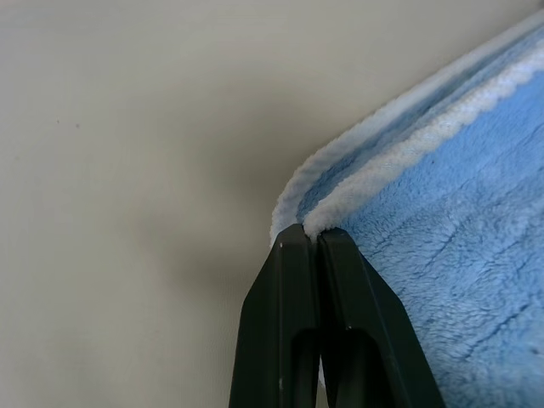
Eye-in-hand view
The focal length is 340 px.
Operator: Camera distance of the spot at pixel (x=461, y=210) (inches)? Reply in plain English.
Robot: Relative to the camera, the spot at pixel (x=461, y=210) sits at a depth of 3.7 inches.
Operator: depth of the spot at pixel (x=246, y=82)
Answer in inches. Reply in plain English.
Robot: The spot at pixel (x=246, y=82) lies at roughly 6.0 inches from the camera.
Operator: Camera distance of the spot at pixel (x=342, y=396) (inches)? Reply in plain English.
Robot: The z-distance from the camera to the spot at pixel (x=342, y=396) is 2.6 inches.
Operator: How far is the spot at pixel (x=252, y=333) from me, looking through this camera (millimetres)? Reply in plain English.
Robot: The spot at pixel (x=252, y=333) appears at a camera distance of 60 millimetres.
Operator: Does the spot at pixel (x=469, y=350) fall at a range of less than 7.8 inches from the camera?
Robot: Yes.
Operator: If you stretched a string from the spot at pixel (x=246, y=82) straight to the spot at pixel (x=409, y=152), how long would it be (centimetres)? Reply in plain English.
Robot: The spot at pixel (x=246, y=82) and the spot at pixel (x=409, y=152) sit about 8.6 centimetres from each other.
